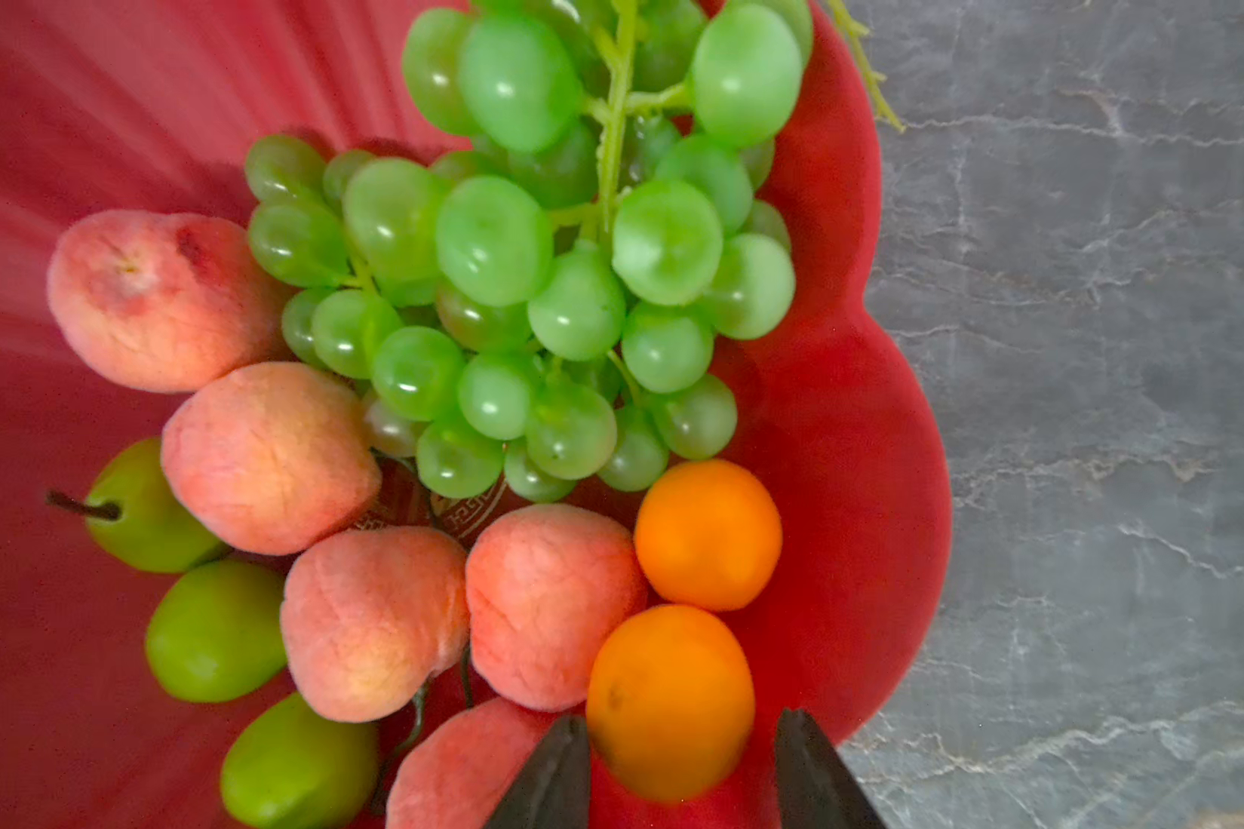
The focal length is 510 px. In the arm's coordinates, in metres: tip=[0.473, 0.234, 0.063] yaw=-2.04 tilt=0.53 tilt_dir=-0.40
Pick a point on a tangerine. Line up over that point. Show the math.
Tangerine: at (671, 673)
Going straight down, the gripper lands at: (683, 741)
Offset right in the image ≈ -0.002 m
Offset up in the image ≈ 0.013 m
Image right, in the arm's axes = (cos(yaw), sin(yaw)) = (cos(-2.04), sin(-2.04)) = (-0.452, -0.892)
Image up, in the arm's axes = (-sin(yaw), cos(yaw)) = (0.892, -0.452)
Move = offset right × image right + offset up × image up = -0.002 × (-0.452, -0.892) + 0.013 × (0.892, -0.452) = (0.013, -0.004) m
Goal = tip + move = (0.473, 0.234) + (0.013, -0.004) = (0.486, 0.230) m
Length of the move = √(0.013² + (-0.004)²) = 0.014 m
Lined up already (within 0.02 m)? 0.014 < 0.02, so yes
